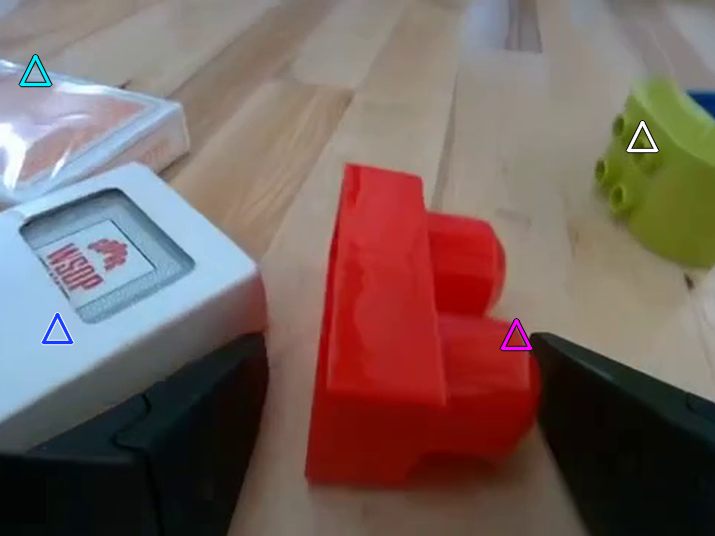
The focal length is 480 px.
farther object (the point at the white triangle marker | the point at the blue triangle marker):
point at the white triangle marker
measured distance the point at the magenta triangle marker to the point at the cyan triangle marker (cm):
19
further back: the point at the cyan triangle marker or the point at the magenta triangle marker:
point at the cyan triangle marker
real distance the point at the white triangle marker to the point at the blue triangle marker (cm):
16
